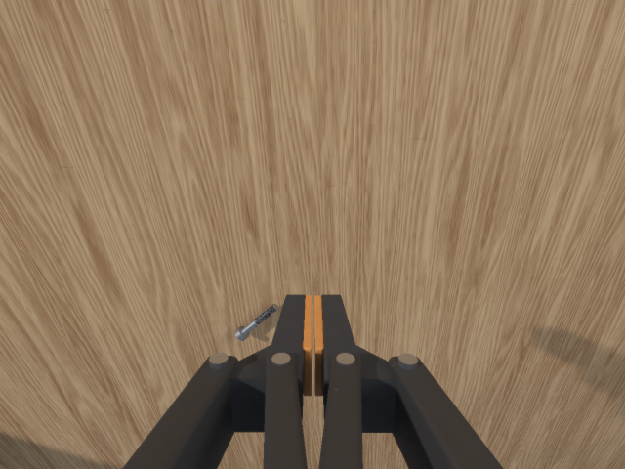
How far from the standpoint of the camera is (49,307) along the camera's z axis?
23.8 cm

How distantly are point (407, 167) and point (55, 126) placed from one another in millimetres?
184

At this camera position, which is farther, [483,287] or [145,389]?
[145,389]

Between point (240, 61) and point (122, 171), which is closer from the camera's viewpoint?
point (240, 61)

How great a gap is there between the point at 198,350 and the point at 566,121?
277 millimetres

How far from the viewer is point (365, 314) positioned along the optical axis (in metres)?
0.267

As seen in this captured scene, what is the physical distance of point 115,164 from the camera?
0.636 feet

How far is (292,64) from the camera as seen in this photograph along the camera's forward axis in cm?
17.6

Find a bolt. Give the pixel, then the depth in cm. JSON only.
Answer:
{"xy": [259, 319], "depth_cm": 25.2}

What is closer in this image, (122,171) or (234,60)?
(234,60)

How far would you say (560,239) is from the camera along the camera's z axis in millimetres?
247

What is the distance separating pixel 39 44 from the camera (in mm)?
163

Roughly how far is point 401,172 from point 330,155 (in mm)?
43

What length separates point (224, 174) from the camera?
20.2 cm

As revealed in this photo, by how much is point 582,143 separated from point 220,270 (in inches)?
8.98

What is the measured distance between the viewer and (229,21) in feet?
0.540

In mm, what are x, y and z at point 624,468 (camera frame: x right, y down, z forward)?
(372, 279, 440)

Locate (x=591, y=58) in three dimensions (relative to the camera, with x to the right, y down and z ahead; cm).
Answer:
(14.2, -9.0, 18.7)
